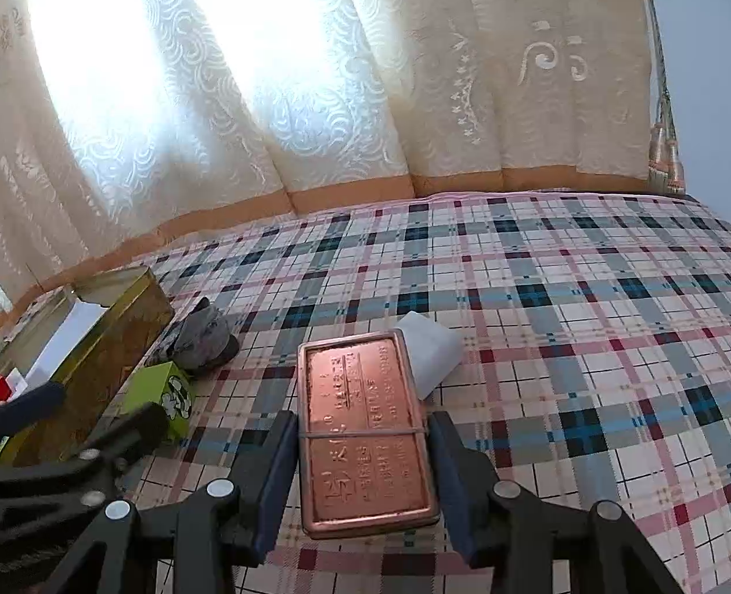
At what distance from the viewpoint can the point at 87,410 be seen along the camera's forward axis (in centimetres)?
19.6

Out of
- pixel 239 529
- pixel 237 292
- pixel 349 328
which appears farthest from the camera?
pixel 237 292

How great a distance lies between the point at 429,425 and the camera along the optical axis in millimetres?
109

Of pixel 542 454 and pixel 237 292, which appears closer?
pixel 542 454

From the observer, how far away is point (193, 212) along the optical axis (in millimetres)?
428

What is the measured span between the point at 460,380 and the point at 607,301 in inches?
4.90

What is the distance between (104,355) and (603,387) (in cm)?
33.3

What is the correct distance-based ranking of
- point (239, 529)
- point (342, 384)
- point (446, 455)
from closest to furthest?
point (239, 529)
point (446, 455)
point (342, 384)

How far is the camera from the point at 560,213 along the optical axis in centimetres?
31.0

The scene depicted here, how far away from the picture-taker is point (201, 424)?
0.19 meters

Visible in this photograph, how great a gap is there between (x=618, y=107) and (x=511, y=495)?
423mm

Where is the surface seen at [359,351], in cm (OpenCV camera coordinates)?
(-0.2, 2.0, 13.2)

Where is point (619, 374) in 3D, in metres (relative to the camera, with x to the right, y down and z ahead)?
(0.139, 0.039, 0.156)

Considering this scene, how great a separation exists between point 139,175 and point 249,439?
0.42m

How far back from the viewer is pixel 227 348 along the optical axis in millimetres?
231

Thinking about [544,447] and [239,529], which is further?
[544,447]

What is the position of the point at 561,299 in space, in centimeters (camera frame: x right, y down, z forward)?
(13.1, 0.0, 21.3)

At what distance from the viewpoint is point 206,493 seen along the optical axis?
0.07 metres

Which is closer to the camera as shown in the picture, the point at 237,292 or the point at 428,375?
the point at 428,375

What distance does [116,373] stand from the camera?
229 millimetres

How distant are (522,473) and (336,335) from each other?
0.467 ft

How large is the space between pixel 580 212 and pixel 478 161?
0.405 feet

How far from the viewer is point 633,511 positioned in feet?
0.32
